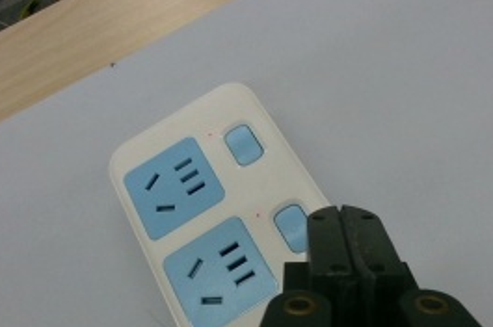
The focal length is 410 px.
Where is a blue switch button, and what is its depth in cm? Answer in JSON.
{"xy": [289, 227], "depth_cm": 15.0}
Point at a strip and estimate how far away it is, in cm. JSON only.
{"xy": [192, 188], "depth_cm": 16.0}
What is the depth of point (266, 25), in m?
0.22
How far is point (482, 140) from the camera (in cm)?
18.2
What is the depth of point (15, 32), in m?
0.28
